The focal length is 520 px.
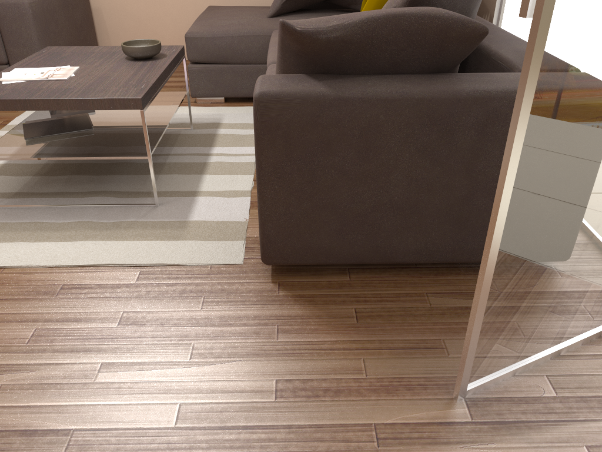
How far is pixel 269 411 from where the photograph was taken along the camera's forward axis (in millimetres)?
1542

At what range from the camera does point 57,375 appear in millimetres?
1664

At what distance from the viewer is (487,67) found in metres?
2.27

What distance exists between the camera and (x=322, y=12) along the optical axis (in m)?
4.21

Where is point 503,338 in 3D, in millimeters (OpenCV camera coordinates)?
(598, 333, 1540)

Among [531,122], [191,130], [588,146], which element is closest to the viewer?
[531,122]

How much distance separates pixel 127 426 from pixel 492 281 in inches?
43.2

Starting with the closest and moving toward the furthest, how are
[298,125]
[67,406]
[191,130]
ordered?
1. [67,406]
2. [298,125]
3. [191,130]

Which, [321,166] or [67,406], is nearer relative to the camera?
[67,406]

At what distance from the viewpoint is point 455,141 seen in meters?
1.82

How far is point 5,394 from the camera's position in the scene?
1.60m

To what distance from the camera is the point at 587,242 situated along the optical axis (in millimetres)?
1501

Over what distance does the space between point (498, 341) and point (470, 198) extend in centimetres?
60

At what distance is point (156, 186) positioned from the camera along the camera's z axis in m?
2.81

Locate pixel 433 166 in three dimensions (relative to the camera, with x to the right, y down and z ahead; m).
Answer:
(0.47, -0.21, 1.86)

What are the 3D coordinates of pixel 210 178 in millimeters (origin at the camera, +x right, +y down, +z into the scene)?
(-506, -267, 2903)

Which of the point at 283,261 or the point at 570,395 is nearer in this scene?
the point at 570,395

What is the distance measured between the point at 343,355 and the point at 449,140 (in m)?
0.82

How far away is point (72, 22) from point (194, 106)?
1.44 m

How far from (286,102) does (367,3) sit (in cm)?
138

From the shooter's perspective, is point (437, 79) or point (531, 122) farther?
point (437, 79)

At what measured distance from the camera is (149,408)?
155cm

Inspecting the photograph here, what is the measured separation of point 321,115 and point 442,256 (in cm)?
76
